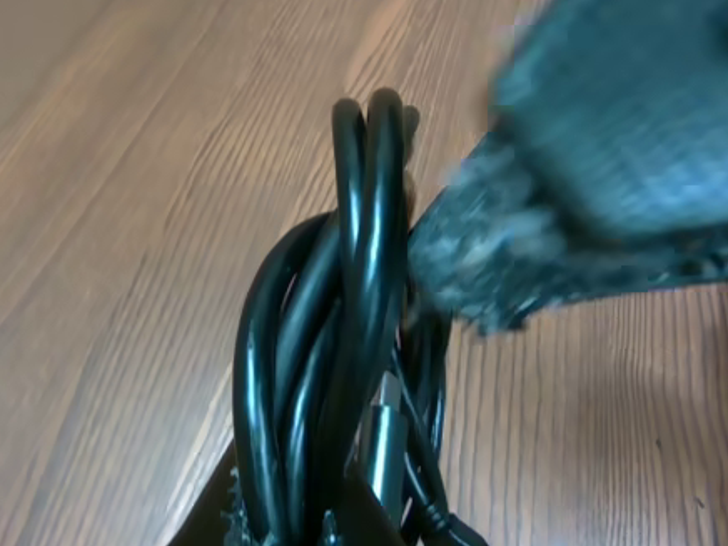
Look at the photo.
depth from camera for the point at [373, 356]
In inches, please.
3.3
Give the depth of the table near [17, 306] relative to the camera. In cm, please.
46.0
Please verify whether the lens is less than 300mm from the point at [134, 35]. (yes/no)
No
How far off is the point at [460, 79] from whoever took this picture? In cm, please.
60.2
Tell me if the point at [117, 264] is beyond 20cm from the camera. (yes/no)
Yes
